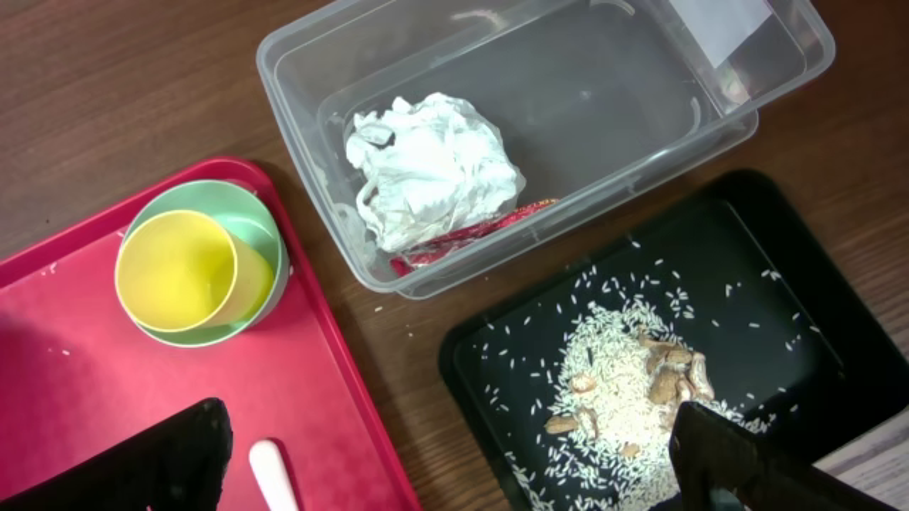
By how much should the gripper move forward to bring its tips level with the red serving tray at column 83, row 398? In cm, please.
roughly 20.1 centimeters
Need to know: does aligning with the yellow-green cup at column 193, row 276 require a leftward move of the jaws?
yes
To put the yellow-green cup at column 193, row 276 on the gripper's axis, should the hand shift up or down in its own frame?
down
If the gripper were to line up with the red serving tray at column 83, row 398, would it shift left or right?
left
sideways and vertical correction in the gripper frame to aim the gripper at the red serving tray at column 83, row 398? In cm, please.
28.5 centimeters left, 17.7 centimeters down
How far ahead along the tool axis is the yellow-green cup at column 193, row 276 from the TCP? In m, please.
roughly 0.219 meters
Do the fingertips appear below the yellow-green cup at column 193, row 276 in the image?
yes
